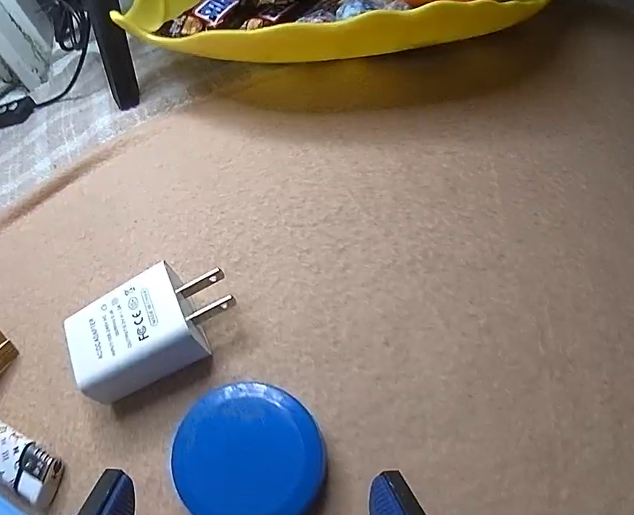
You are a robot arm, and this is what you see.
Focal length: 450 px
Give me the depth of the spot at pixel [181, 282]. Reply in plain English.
The spot at pixel [181, 282] is at a depth of 0.172 meters.

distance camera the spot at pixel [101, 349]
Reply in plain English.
From the lens, the spot at pixel [101, 349] is about 0.141 meters away.

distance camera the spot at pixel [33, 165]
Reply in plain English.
From the viewpoint of this photo, the spot at pixel [33, 165] is 0.245 meters away.

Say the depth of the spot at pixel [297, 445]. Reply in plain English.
The spot at pixel [297, 445] appears at a camera distance of 0.125 meters.

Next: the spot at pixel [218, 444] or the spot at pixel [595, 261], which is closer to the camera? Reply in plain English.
Looking at the spot at pixel [218, 444] and the spot at pixel [595, 261], what sits nearer the lens is the spot at pixel [218, 444].

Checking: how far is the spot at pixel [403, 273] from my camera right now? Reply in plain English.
The spot at pixel [403, 273] is at a depth of 0.167 meters.

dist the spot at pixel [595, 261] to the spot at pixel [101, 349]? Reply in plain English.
The distance separating the spot at pixel [595, 261] and the spot at pixel [101, 349] is roughly 0.196 meters.

